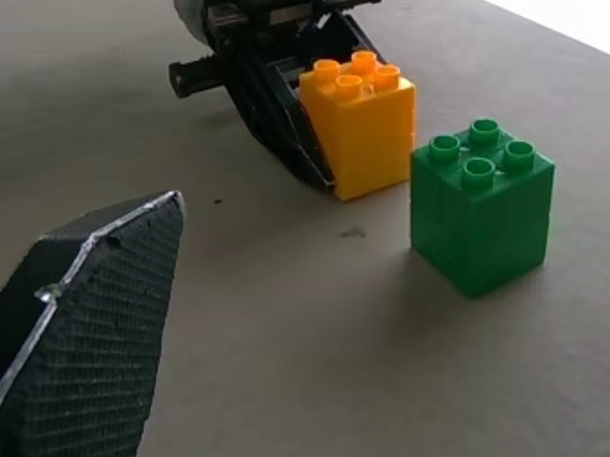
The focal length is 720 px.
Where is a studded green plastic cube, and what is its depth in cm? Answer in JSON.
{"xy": [481, 181], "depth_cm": 19.9}
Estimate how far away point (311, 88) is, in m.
0.254
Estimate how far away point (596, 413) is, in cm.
17.9
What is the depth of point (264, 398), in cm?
18.8
